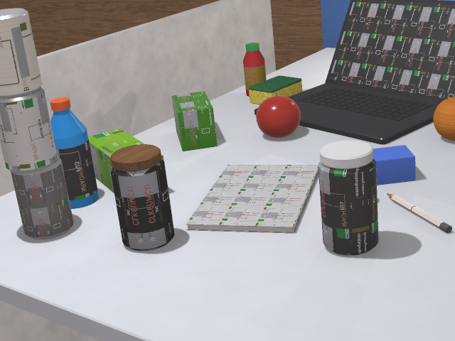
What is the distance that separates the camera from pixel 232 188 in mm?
1207

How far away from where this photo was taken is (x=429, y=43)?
1544 mm

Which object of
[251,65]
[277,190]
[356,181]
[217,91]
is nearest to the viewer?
[356,181]

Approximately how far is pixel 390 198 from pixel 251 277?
0.958 ft

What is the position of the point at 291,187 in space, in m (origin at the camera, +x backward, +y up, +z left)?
(-1.185, -0.027, -0.100)

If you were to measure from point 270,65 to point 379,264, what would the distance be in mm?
1340

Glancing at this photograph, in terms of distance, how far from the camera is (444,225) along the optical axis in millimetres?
1015

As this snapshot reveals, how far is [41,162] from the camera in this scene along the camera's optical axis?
42.40 inches

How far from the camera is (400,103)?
1.52 m

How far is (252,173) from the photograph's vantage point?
1257 millimetres

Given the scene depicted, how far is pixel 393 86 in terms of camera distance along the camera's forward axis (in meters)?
1.58

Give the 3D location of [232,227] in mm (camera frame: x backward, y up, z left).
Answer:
(-1085, -82, -8)

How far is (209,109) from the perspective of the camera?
140.2 centimetres

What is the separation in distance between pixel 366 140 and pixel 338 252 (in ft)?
1.42

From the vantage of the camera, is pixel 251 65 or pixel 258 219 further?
pixel 251 65

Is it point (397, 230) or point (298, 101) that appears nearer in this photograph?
point (397, 230)

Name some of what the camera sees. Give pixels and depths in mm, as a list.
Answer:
- jar (348, 197): 948 mm
- laptop (385, 71): 1606 mm

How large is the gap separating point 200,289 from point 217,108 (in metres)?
0.77
